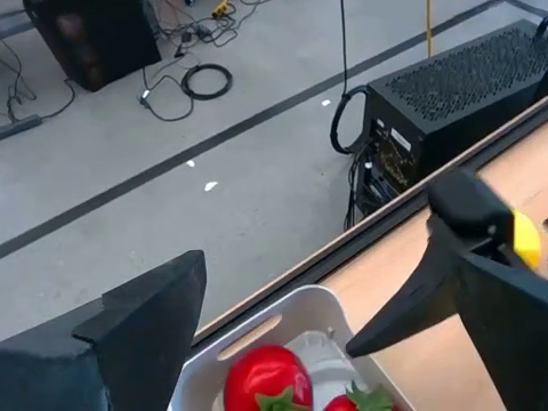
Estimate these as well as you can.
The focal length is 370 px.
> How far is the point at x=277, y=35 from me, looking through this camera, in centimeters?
231
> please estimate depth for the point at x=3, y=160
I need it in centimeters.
184
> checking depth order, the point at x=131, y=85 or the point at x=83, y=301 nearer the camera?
point at x=83, y=301
